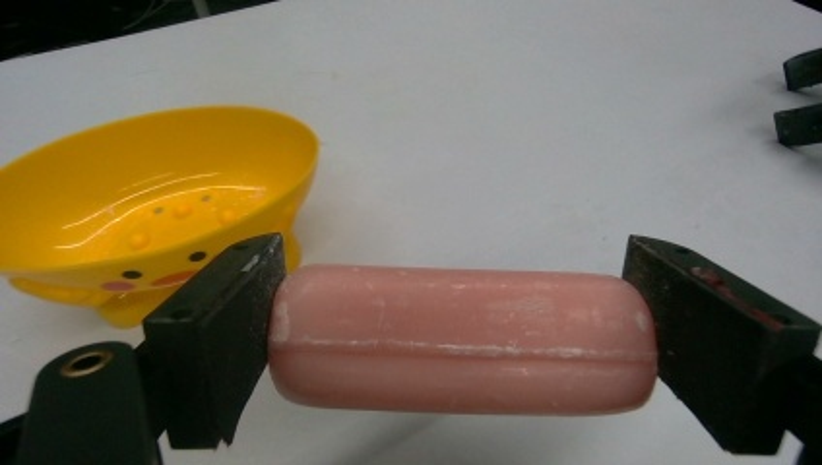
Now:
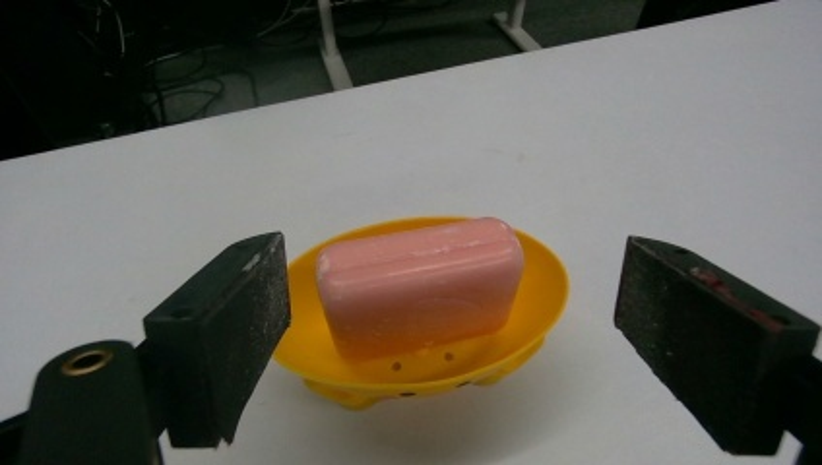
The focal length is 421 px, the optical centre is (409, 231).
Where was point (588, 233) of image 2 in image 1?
[395, 135]
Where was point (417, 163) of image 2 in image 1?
[225, 91]
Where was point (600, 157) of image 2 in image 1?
[414, 69]
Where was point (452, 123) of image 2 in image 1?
[267, 51]
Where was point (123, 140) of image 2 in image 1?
out of view
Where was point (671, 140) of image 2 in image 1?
[485, 49]
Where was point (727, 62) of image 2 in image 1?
out of view
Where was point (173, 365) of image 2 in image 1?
on the gripper
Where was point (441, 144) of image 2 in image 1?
[252, 71]
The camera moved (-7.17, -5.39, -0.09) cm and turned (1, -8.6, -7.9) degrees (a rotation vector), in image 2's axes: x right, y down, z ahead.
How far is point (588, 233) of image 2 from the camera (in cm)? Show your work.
Match in image 1: (395, 135)
Lens distortion: small
Corrected for the turn = (395, 135) rotated by (-1, 8.6, 7.9) degrees = (471, 145)
Disparity in x = 471 − 588 = -117 px
Pixels from centre = 471 − 409 = 62 px
Depth = (focal length × move right − pixels from centre × move ahead) ÷ disparity = (421 × (-7.17) − 62 × (-0.09)) ÷ (-117) = (-3018.57 − (-5.58)) ÷ (-117) = -3012.99 ÷ (-117) = 25.8 cm
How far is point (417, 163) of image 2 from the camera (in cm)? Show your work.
Match in image 1: (225, 91)
Lens distortion: small
Corrected for the turn = (225, 91) rotated by (-1, 8.6, 7.9) degrees = (316, 87)
Disparity in x = 316 − 417 = -101 px
Pixels from centre = 316 − 409 = -93 px
Depth = (focal length × move right − pixels from centre × move ahead) ÷ disparity = (421 × (-7.17) − (-93) × (-0.09)) ÷ (-101) = (-3018.57 − 8.37) ÷ (-101) = -3026.94 ÷ (-101) = 30.0 cm
